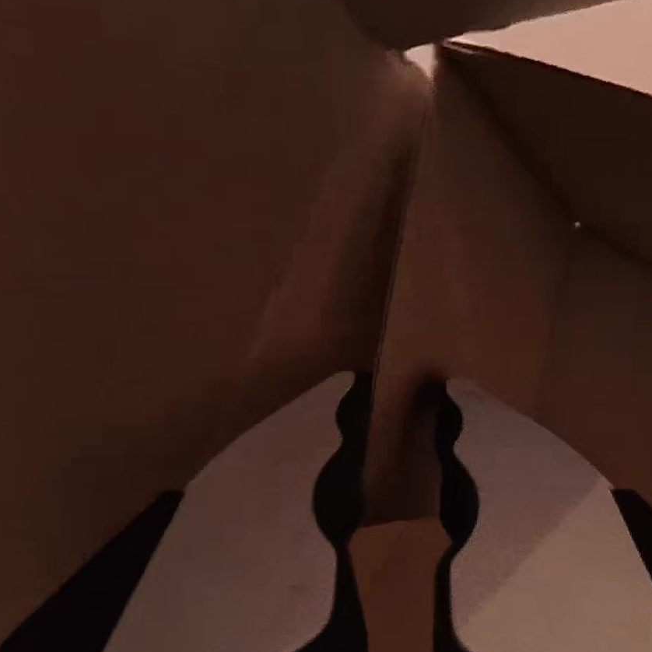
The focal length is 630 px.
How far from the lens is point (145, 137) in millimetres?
86

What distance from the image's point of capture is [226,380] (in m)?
0.11

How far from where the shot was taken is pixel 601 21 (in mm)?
206

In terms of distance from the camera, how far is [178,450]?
11.0cm

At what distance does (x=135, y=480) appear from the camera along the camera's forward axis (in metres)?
0.10
